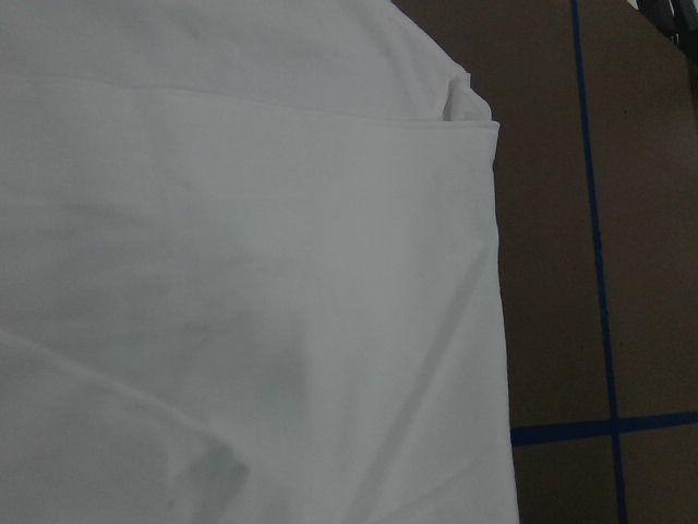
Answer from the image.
**Question:** distance the spot at (x=424, y=326) and the spot at (x=359, y=233)
I need it in centimeters.
**Answer:** About 5.4 centimetres

**Question:** What depth does the camera see the spot at (x=424, y=326) at? I need it in centimeters.
**Answer:** About 23.8 centimetres

**Question:** Tell me if the spot at (x=359, y=233) is farther away than the spot at (x=324, y=436). Yes or no?
**Answer:** Yes

**Question:** If I'm looking through this camera, how far away is the spot at (x=133, y=382)? I need it in centimeters.
**Answer:** About 16.2 centimetres

**Question:** Checking: how far is the spot at (x=434, y=275) from my camera right now? I need it in centimeters.
**Answer:** About 24.9 centimetres

